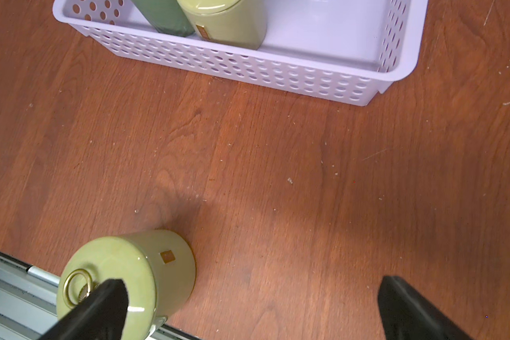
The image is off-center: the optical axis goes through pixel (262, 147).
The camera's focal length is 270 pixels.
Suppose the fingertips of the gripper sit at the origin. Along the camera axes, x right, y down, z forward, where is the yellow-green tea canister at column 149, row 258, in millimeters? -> (-79, 30, 104)
